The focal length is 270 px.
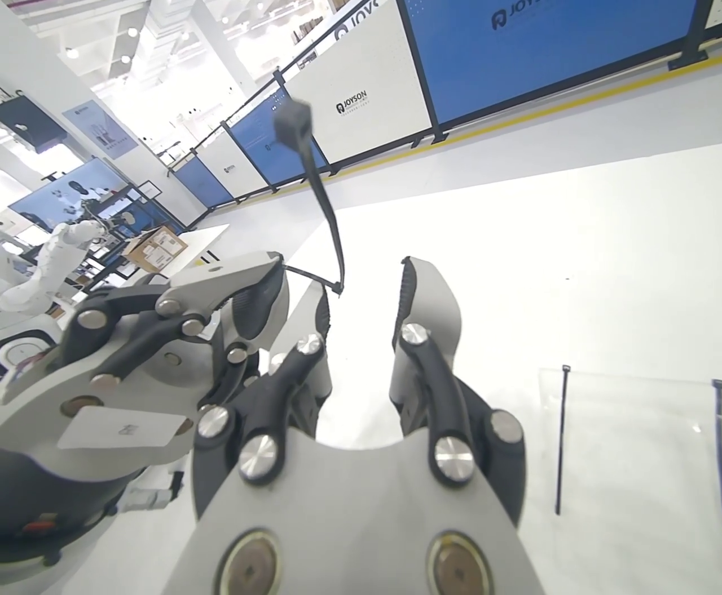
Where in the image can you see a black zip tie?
[333,225]

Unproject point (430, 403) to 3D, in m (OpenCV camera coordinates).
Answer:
(0.018, 0.033, 0.070)

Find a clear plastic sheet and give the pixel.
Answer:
[620, 428]

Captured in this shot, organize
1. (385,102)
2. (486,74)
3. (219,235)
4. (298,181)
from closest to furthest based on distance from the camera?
(219,235) → (486,74) → (385,102) → (298,181)

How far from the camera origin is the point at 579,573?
0.502 feet

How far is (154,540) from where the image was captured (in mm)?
334

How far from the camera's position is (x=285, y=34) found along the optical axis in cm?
376.8

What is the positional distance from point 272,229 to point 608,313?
8.666ft

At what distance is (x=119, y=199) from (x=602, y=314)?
4.750m

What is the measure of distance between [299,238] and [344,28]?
161.5 cm

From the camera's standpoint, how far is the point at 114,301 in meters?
0.102

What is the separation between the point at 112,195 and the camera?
3.232 meters

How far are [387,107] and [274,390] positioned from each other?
103.20 inches

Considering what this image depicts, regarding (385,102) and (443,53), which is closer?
(443,53)

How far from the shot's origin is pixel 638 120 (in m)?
1.272

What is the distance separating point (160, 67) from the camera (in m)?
3.914

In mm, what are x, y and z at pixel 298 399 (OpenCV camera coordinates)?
(-20, 35, 76)

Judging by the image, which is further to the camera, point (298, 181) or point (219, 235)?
point (298, 181)

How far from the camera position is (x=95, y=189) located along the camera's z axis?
3209 millimetres
